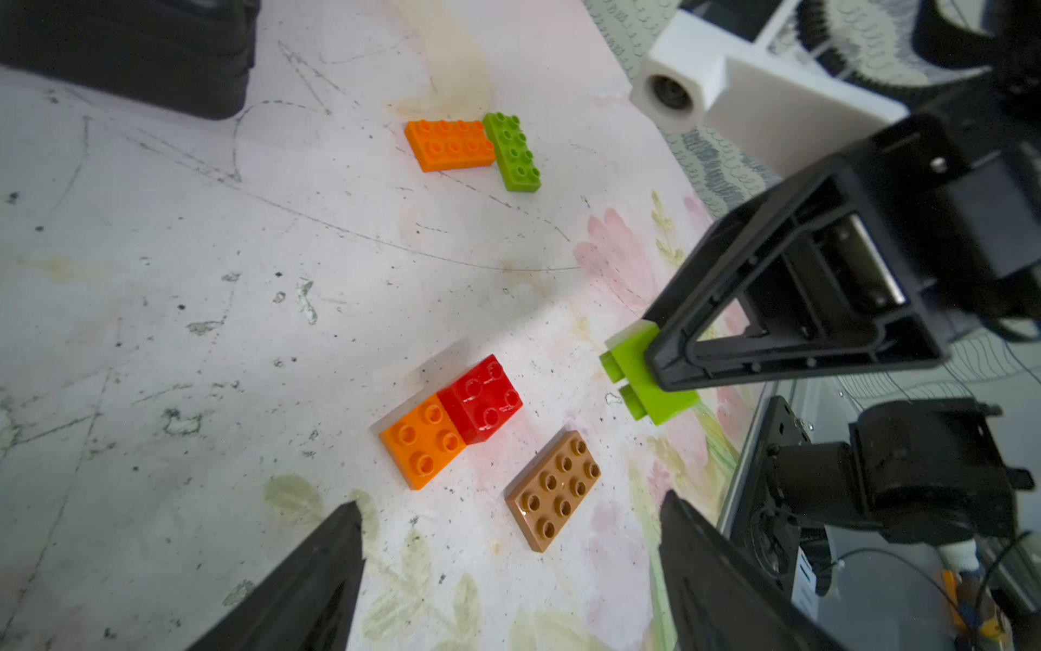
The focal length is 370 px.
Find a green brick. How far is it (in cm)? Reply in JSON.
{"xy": [522, 177], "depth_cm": 29.0}
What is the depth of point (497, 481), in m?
0.209
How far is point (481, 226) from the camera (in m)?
0.266
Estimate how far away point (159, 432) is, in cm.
13.9
